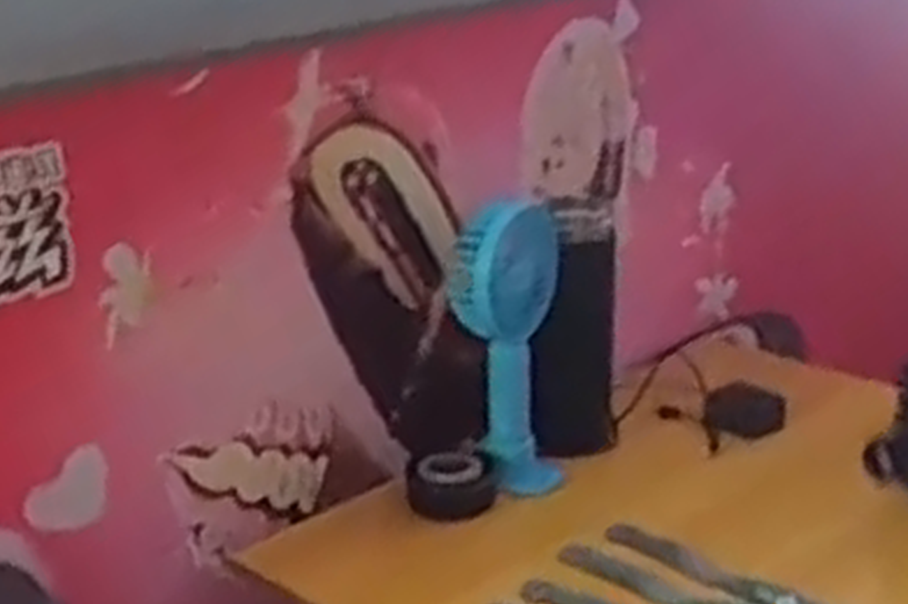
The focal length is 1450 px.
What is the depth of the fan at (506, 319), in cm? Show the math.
Edge pixels: (503, 199), (506, 493)
Physical span ≈ 22.1 cm
Span in pixels = √((506 − 503)² + (493 − 199)²) = 294 px
Depth = focal length × physical span / span in pixels = 1450 × 22.1 / 294 = 109.0 cm
